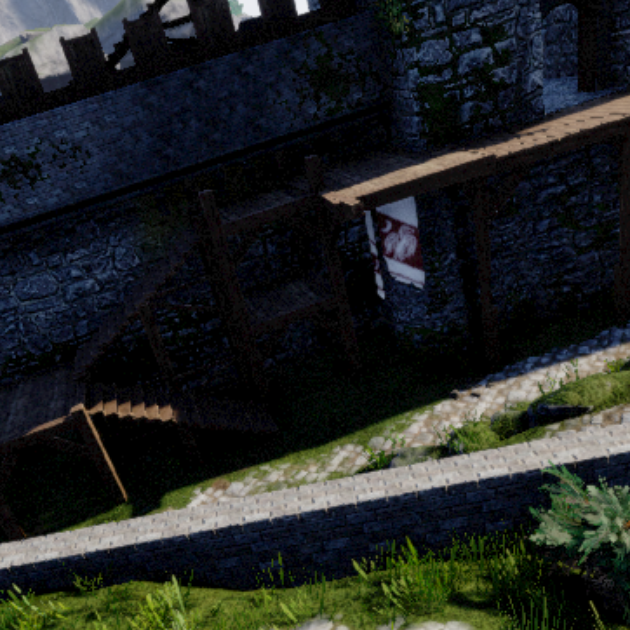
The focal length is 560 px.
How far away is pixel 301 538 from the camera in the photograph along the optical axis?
283 inches

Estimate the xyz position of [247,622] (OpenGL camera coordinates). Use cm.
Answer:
(-76, -343, -590)

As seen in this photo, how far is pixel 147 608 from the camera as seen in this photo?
6.31 m

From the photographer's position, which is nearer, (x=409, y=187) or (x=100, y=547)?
(x=100, y=547)

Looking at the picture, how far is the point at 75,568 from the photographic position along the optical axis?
7.08 metres

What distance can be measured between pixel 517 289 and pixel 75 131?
14.3 meters

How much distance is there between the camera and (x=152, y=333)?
50.7 ft

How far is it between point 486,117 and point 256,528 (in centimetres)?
1469

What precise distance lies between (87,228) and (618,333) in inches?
638

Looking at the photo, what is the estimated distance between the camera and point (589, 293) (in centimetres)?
1929

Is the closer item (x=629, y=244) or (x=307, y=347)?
(x=629, y=244)

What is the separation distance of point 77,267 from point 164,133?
5.05m

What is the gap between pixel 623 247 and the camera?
56.0 feet

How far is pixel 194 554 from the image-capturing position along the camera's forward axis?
714 centimetres

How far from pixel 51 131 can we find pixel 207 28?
5.63m

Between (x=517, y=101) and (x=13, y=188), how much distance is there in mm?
14959

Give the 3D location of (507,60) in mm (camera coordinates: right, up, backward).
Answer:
(5218, 7084, -17248)

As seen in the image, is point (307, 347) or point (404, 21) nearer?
point (404, 21)

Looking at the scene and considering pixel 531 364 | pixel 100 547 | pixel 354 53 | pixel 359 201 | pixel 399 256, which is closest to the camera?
pixel 100 547

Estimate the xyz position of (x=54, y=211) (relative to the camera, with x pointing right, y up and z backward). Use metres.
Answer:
(-7.91, 3.11, -16.17)

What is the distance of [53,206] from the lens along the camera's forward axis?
16.1 metres

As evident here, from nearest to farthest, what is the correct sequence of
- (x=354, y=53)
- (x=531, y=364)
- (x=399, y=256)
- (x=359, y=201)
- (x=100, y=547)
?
(x=100, y=547) → (x=359, y=201) → (x=399, y=256) → (x=531, y=364) → (x=354, y=53)

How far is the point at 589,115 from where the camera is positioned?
16.7 meters
